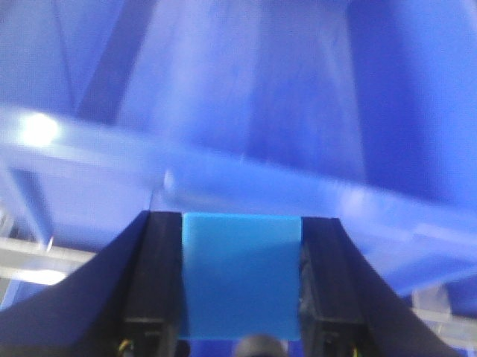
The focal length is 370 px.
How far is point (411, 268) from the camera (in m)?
0.28
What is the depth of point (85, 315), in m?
0.06
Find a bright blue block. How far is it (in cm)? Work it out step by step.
Location: (242, 256)
Edges: (241, 336), (242, 214)
Size in the image = sqrt((242 - 241)**2 + (336 - 214)**2) = 122 px
True size ~ 3.4 cm
Distance from the camera = focal length * true size / size in the image = 370 * 3.4 / 122 = 10.3 cm
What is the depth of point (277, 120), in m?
0.43
